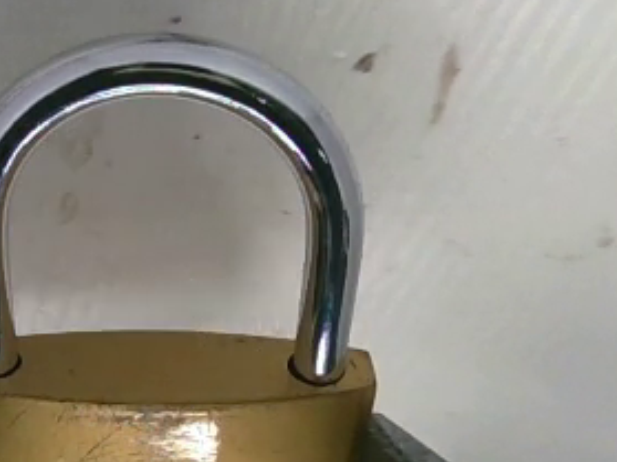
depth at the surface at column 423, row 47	165 mm
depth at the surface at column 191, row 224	170 mm
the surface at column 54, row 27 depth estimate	144 mm
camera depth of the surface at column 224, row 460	131 mm
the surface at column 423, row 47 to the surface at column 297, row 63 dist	23 mm
